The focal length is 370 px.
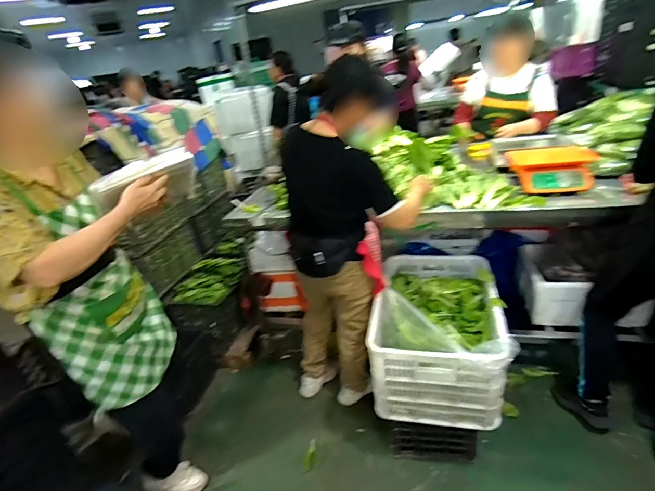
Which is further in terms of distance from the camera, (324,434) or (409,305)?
(324,434)

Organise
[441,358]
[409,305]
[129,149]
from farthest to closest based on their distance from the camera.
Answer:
[129,149], [409,305], [441,358]

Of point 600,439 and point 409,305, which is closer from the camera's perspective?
point 409,305

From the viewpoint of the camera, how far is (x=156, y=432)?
4.635 ft

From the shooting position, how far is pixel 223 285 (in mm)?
1971

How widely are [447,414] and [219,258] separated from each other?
1.58 meters

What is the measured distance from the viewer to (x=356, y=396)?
164.8cm

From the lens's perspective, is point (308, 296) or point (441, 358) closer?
point (441, 358)

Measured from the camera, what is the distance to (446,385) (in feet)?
3.85

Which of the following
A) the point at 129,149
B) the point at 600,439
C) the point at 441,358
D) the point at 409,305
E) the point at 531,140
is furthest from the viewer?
the point at 531,140

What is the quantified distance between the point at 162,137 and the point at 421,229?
4.870 feet

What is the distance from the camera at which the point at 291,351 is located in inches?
79.86

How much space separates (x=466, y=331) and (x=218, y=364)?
4.134 feet

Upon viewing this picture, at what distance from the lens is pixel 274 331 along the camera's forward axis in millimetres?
2081

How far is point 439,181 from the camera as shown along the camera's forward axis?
168.7cm

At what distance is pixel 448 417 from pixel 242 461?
0.90 m

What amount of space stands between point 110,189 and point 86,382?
0.59m

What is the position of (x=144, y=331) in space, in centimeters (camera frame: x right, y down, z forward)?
(-61.1, 28.7, 125.3)

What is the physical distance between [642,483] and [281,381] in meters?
1.42

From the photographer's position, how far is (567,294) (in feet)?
4.95

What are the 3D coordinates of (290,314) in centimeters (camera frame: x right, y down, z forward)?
(-19.5, 36.9, 198.1)

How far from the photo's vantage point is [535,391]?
1.59 metres

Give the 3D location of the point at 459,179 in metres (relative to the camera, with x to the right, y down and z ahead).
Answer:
(0.587, -0.292, 1.661)
